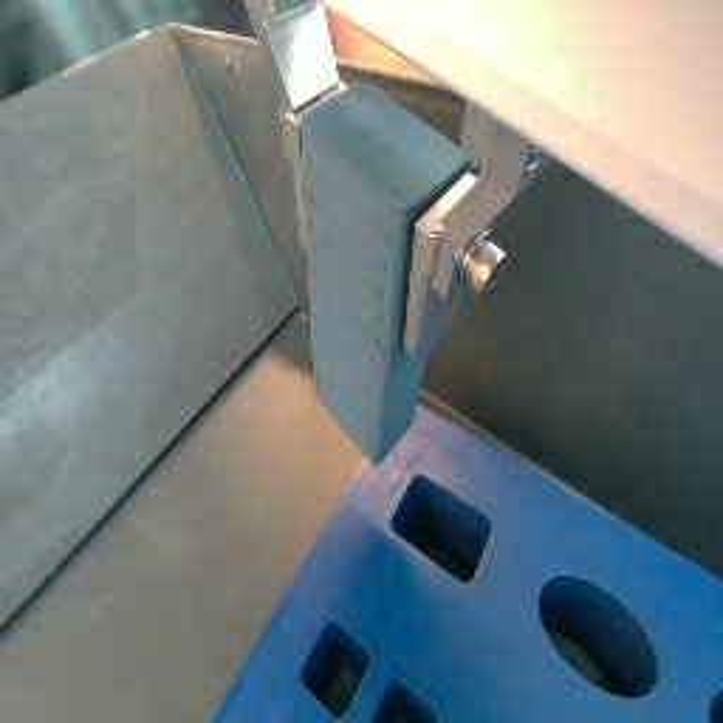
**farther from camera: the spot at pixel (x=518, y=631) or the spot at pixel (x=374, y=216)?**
The spot at pixel (x=518, y=631) sits farther back.

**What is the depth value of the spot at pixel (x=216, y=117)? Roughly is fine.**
Close to 37 cm.

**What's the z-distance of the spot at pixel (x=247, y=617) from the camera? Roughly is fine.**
It's roughly 25 cm from the lens.

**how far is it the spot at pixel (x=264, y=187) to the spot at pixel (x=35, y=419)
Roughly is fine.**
I get 21 cm.

